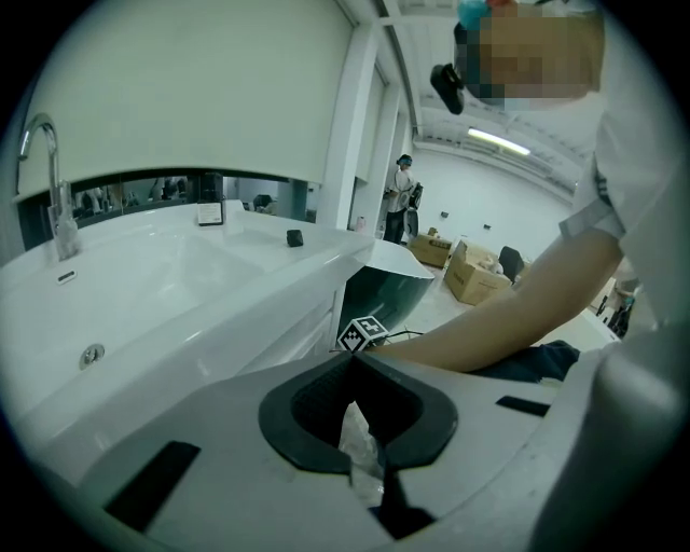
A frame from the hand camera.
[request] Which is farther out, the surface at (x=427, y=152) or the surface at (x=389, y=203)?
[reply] the surface at (x=427, y=152)
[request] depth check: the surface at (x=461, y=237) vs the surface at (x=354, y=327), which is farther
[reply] the surface at (x=461, y=237)
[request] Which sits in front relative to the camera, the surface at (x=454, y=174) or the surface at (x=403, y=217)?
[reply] the surface at (x=403, y=217)
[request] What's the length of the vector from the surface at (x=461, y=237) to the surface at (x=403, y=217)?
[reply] 6.9ft
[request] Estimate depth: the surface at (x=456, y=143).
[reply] 8.2ft
